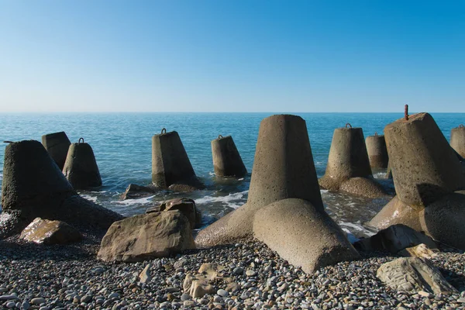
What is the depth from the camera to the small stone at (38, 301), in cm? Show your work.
Opposite edges: (30, 301), (45, 301)
Real span across the line of sight ≈ 13.6 cm
Span in pixels = 45 - 30 = 15 px
Focal length ≈ 360 px
Distance = focal length × real span / span in pixels = 360 × 13.6 / 15 = 326.4 cm
